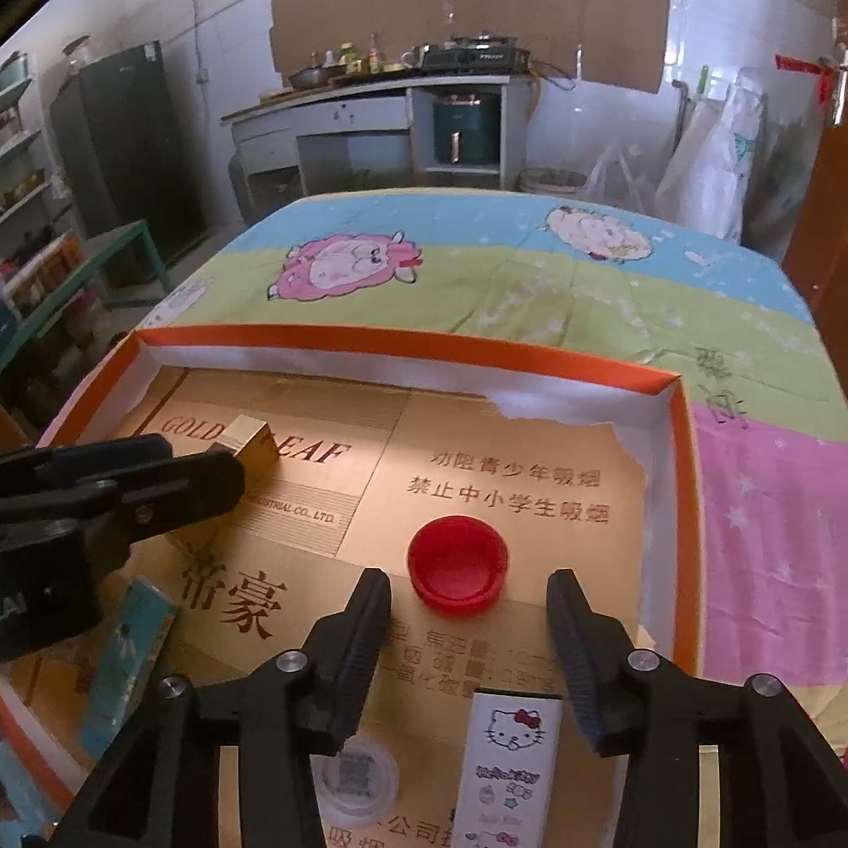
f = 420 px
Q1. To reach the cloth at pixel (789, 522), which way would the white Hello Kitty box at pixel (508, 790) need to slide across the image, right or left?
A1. right

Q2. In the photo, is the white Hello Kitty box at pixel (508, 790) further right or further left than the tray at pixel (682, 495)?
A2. left

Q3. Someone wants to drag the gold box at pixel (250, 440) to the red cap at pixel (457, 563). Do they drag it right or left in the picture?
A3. right

